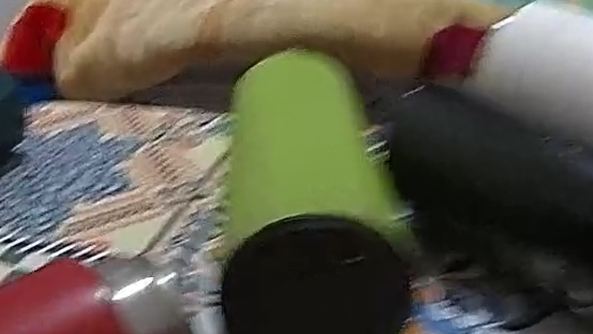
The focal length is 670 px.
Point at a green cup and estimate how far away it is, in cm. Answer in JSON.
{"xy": [319, 242], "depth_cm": 19.3}
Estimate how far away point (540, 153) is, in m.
0.219
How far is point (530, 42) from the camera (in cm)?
27.3
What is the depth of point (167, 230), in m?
0.312
